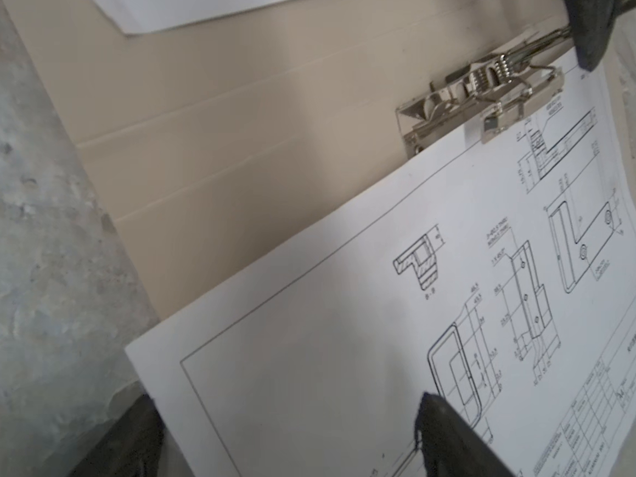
[request] If motion from the raised clip at pixel (485, 91)'s position to the open folder at pixel (235, 138)'s position continued one more equal step, would it end up to the left or right of the open folder at pixel (235, 138)? Return JSON.
[reply] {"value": "left"}
[request] If the gripper always grabs whichever remaining object is closest to the camera, would it grab the raised clip at pixel (485, 91) later than the open folder at pixel (235, 138)? Return JSON.
[reply] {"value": "yes"}
[request] Flicking between left and right images of a stereo camera here, which would appear to jump more: the raised clip at pixel (485, 91) or the open folder at pixel (235, 138)? Return JSON.
[reply] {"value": "the open folder"}
[request] Which side of the raised clip at pixel (485, 91), right or left as the camera sees it, would you poke so that it slides farther from the open folder at pixel (235, 138)? Return JSON.
[reply] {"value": "left"}
